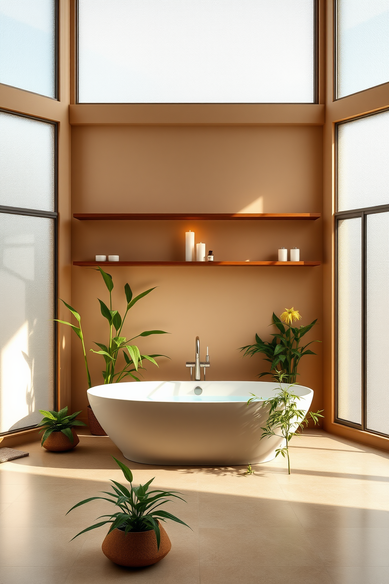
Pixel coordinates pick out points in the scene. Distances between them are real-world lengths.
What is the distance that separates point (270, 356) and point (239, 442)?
112cm

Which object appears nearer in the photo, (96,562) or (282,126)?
(96,562)

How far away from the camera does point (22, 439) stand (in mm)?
3877

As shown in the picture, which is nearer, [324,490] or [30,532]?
[30,532]

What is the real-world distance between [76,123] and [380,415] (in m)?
3.56

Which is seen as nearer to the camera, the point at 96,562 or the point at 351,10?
the point at 96,562

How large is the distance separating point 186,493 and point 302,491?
69 centimetres

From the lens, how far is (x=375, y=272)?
3.79 metres

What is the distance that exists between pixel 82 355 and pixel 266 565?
270cm

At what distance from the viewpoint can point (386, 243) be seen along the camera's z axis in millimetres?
3709

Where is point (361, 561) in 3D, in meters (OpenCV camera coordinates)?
(0.72, 1.17, 2.08)

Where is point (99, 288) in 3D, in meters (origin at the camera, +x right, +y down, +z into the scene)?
(-0.87, -0.03, 4.37)

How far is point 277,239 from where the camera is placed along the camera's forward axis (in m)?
4.35

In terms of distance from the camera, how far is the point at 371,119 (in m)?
3.88

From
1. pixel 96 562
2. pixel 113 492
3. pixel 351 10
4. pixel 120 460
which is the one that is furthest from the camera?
pixel 351 10

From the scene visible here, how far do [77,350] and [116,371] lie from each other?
41 centimetres

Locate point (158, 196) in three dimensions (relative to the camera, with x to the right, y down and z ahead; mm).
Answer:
(-328, -864, 4340)

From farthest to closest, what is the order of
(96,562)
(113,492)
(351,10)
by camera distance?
(351,10) → (113,492) → (96,562)

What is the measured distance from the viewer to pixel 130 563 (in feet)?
6.50

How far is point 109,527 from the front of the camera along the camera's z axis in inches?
93.7

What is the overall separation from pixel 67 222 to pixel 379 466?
318 cm

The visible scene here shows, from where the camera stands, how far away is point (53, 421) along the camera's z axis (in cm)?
373

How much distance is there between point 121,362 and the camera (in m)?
4.34
